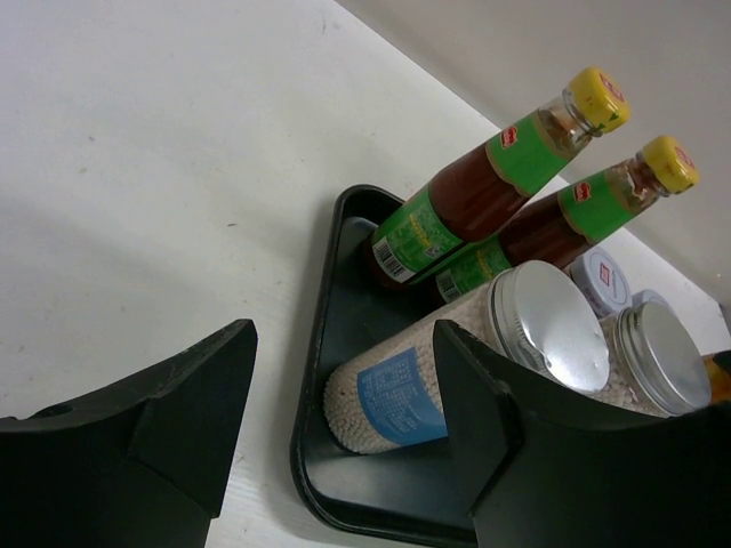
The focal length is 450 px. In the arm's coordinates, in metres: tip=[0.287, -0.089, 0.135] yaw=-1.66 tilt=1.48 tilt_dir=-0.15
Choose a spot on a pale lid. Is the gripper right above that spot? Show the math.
Pale lid: at (546, 325)
Spot straight below the gripper: (218, 417)
Offset right in the picture ~ 0.071 m
Offset up in the picture ~ 0.009 m
Picture right, in the arm's axes = (cos(yaw), sin(yaw)) = (cos(-1.66), sin(-1.66)) = (-0.089, -0.996)
Picture up, in the arm's axes = (-sin(yaw), cos(yaw)) = (0.996, -0.089)
Move = offset right * picture right + offset up * picture up = 0.071 * (-0.089, -0.996) + 0.009 * (0.996, -0.089) = (0.003, -0.072) m
New position = tip + move = (0.287, -0.089) + (0.003, -0.072) = (0.290, -0.161) m
Length of the move = sqrt(0.003**2 + (-0.072)**2) = 0.072 m
Lined up (within 0.02 m)? 0.072 >= 0.02, so no
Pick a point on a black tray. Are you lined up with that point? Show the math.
Black tray: at (400, 496)
Spot straight below the gripper: (218, 417)
Offset right in the picture ~ 0.118 m
Offset up in the picture ~ -0.030 m
Picture right, in the arm's axes = (cos(yaw), sin(yaw)) = (cos(-1.66), sin(-1.66)) = (-0.089, -0.996)
Picture up, in the arm's axes = (-sin(yaw), cos(yaw)) = (0.996, -0.089)
Move = offset right * picture right + offset up * picture up = 0.118 * (-0.089, -0.996) + (-0.030) * (0.996, -0.089) = (-0.040, -0.115) m
New position = tip + move = (0.287, -0.089) + (-0.040, -0.115) = (0.247, -0.204) m
Length of the move = sqrt((-0.040)**2 + (-0.115)**2) = 0.122 m
Lined up (within 0.02 m)? 0.122 >= 0.02, so no
